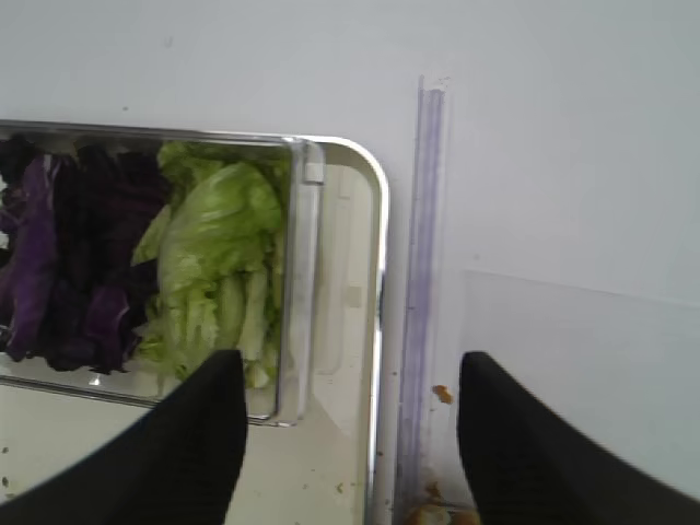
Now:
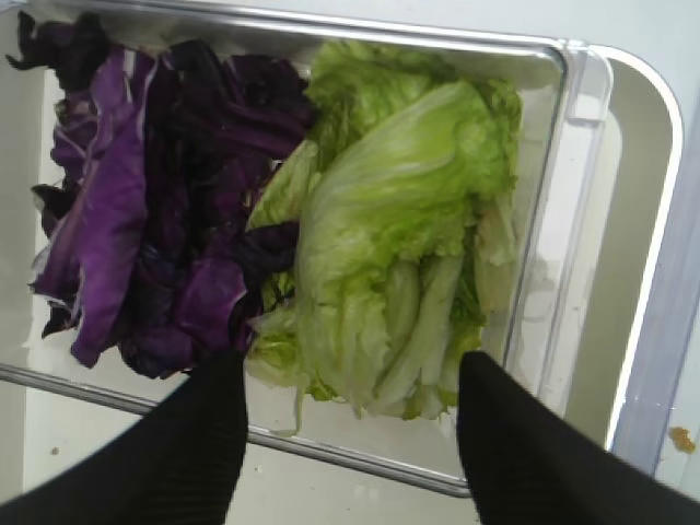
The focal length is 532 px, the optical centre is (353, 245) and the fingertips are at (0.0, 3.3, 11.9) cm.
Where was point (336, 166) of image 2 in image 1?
[173, 218]
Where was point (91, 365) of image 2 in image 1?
[19, 360]
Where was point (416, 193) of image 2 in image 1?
[219, 230]
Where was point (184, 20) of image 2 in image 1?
[84, 134]
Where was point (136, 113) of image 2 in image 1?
[47, 193]
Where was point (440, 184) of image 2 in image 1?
[235, 224]
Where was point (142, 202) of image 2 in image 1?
[54, 251]
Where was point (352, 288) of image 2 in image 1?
[192, 296]
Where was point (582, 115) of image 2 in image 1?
[311, 178]
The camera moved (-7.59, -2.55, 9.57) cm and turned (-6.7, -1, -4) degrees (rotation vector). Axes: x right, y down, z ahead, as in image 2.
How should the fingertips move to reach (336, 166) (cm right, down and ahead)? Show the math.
Match in image 1: (173, 218)
Lens distortion: small
With the camera's turn undone = (173, 218) rotated by (6.7, 1, 4) degrees = (185, 143)
Disparity in x = 185 − 336 = -151 px
Pixels from centre = 185 − 353 = -168 px
Depth = (focal length × move right − pixels from centre × move ahead) ÷ disparity = (532 × (-7.59) − (-168) × 9.57) ÷ (-151) = (-4037.88 − (-1607.76)) ÷ (-151) = -2430.12 ÷ (-151) = 16.1 cm
Right of the camera = (x − centre x) × depth ÷ focal length = (336 − 353) × 16.1 ÷ 532 = -0.5 cm
Down from the camera = (y − centre y) × depth ÷ focal length = (166 − 245) × 16.1 ÷ 532 = -2.4 cm
From the fingertips = (right, down, depth) − fingertips = (-0.5, -2.4, 16.1) − (0.0, 3.3, 11.9) = (-0.5, -5.7, 4.2) cm
Is that point where the fingertips would close? no
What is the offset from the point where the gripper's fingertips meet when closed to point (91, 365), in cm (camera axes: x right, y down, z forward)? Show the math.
Match in image 1: (19, 360)
Lens distortion: small
With the camera's turn undone = (19, 360) rotated by (6.7, 1, 4) degrees = (32, 273)
Disparity in y = 273 − 365 = -92 px
Pixels from centre = 273 − 245 = 28 px
Depth = (focal length × move down − pixels from centre × move ahead) ÷ disparity = (532 × (-2.55) − 28 × 9.57) ÷ (-92) = (-1356.6 − 267.96) ÷ (-92) = -1624.56 ÷ (-92) = 17.7 cm
Right of the camera = (x − centre x) × depth ÷ focal length = (91 − 353) × 17.7 ÷ 532 = -8.7 cm
Down from the camera = (y − centre y) × depth ÷ focal length = (365 − 245) × 17.7 ÷ 532 = 4.0 cm
From the fingertips = (right, down, depth) − fingertips = (-8.7, 4.0, 17.7) − (0.0, 3.3, 11.9) = (-8.7, 0.7, 5.8) cm
Is that point where the fingertips would close? no
